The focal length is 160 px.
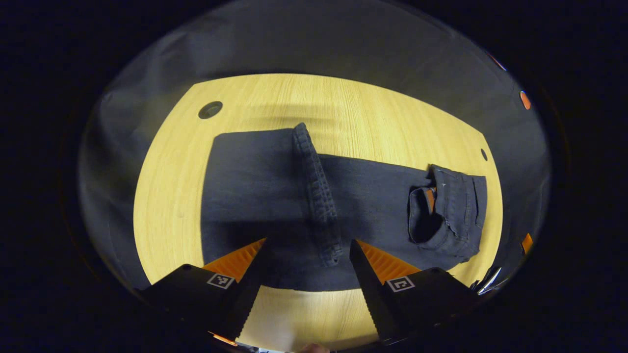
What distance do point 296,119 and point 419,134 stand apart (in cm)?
28.3

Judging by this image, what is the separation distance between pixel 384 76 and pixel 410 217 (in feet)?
1.238

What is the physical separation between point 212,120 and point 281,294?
1.217 ft

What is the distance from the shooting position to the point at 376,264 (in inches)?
3.84

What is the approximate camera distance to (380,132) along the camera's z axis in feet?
0.921

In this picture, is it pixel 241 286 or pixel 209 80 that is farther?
pixel 209 80

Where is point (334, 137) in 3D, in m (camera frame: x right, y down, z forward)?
(0.036, -0.083, 0.262)

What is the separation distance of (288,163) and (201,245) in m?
0.198

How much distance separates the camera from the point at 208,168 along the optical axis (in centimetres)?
20.9

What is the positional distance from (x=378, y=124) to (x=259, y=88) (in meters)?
0.285

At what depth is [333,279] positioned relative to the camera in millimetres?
170

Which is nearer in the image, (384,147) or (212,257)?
(212,257)

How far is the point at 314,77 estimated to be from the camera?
324 millimetres

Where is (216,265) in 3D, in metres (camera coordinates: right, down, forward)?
(-0.073, 0.074, 0.084)

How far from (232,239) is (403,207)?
0.835 ft

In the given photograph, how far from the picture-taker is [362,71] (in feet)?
0.945

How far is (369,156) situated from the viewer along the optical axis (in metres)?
0.257

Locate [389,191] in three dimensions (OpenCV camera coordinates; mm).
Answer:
(116, 22, 222)

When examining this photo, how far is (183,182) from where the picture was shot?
201mm

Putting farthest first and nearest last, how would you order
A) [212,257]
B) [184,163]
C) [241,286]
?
[184,163]
[212,257]
[241,286]

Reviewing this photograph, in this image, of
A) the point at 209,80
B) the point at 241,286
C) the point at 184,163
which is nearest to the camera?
the point at 241,286

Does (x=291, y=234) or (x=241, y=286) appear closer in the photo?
(x=241, y=286)

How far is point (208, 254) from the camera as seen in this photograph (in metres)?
0.167
